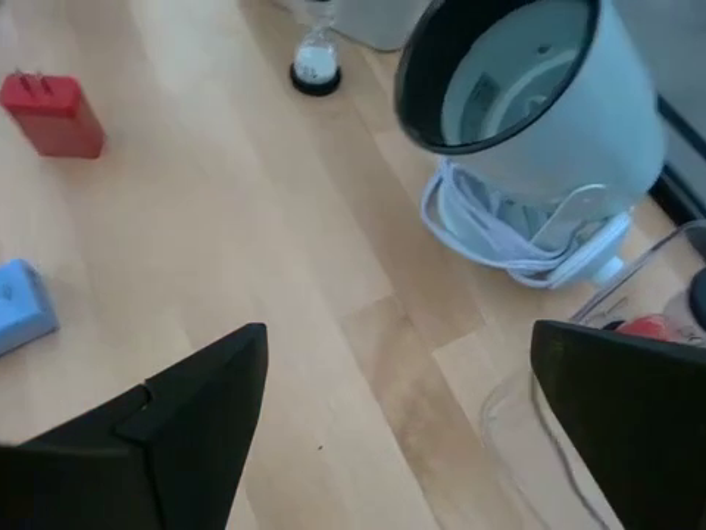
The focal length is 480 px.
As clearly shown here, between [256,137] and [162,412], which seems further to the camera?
[256,137]

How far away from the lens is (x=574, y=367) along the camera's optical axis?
0.293 feet

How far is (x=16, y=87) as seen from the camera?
31.9 cm

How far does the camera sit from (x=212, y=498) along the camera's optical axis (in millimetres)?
78

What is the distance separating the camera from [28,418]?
28.4cm

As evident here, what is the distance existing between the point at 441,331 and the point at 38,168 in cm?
31.9

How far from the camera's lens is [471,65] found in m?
0.292

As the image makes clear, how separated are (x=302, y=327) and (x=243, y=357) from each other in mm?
233

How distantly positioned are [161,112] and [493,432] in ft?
1.142

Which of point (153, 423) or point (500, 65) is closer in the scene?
point (153, 423)

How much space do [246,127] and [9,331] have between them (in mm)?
220

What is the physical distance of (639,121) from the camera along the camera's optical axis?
242 mm

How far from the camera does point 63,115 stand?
324 mm

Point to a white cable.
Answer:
(511, 234)

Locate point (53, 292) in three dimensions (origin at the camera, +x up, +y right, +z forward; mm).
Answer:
(-18, -198, 319)

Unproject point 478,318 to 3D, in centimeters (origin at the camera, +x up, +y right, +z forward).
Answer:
(-3.8, 8.9, 33.8)

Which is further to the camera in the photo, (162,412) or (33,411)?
(33,411)

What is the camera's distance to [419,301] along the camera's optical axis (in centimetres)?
34.0
